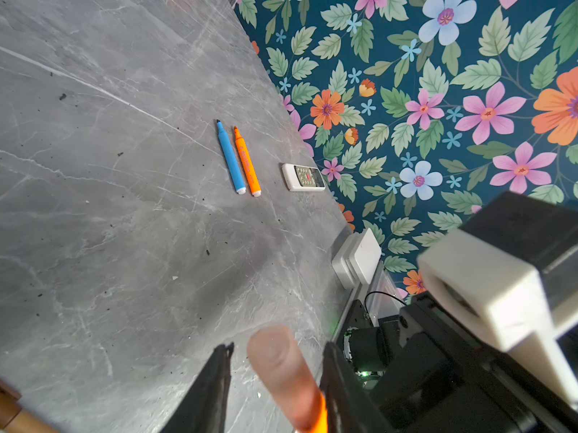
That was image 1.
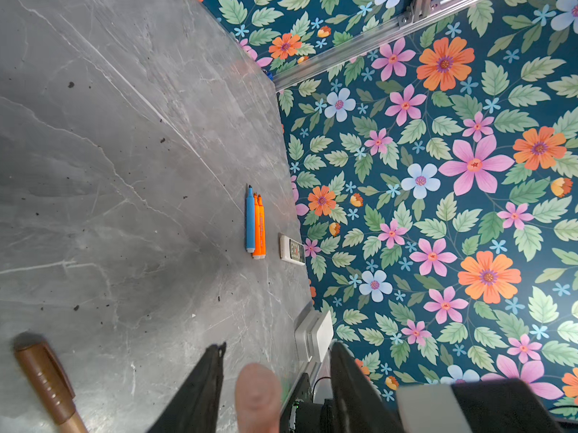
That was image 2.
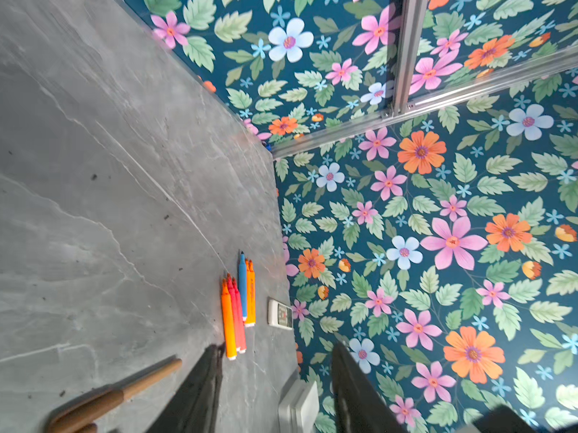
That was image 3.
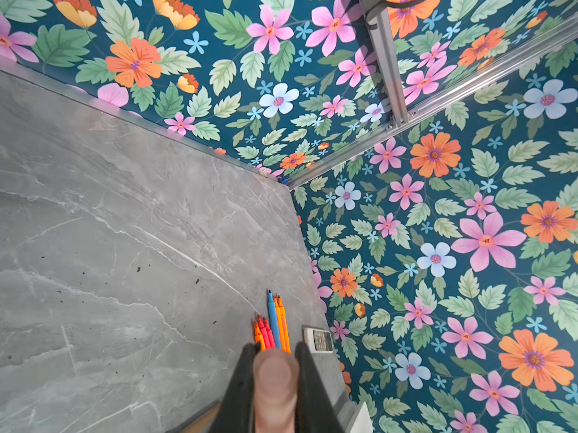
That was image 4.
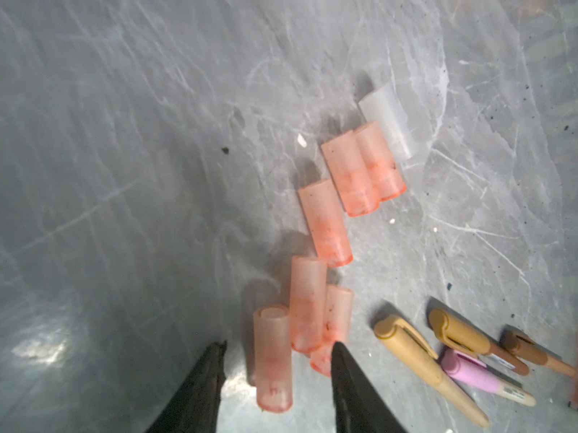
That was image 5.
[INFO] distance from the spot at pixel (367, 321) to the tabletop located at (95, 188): 0.136 m.
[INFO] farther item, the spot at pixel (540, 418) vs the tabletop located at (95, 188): The spot at pixel (540, 418).
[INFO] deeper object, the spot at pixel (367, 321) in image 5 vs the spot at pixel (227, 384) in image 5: The spot at pixel (367, 321) in image 5.
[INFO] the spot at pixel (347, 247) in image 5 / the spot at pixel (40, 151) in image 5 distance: 0.113 m.
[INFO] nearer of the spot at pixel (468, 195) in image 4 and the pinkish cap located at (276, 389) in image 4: The pinkish cap located at (276, 389) in image 4.
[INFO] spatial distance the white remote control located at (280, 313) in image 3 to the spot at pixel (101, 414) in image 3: 0.421 m.
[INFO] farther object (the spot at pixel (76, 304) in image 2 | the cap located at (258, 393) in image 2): The cap located at (258, 393) in image 2.
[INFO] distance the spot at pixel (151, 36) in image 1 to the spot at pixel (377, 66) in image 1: 0.448 m.
